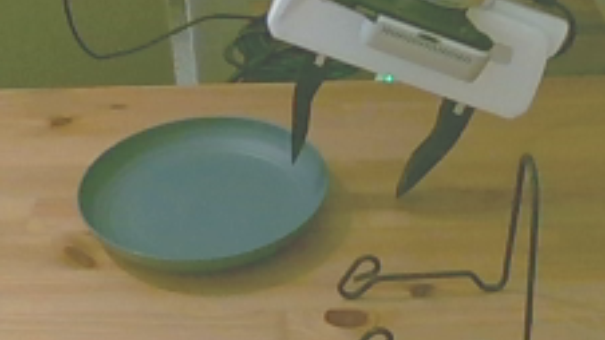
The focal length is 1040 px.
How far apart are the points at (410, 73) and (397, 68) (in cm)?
1.0
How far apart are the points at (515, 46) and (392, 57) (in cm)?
8.6
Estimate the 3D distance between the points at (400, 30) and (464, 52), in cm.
4.8
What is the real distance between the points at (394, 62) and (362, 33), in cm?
3.2
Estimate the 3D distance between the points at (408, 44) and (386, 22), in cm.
2.2
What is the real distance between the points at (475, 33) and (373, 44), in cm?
7.1
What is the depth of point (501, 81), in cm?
73.5
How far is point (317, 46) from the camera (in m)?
0.734
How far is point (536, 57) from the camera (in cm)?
72.3
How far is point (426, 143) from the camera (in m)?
0.775
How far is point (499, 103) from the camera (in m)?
0.744
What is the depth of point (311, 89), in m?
0.760
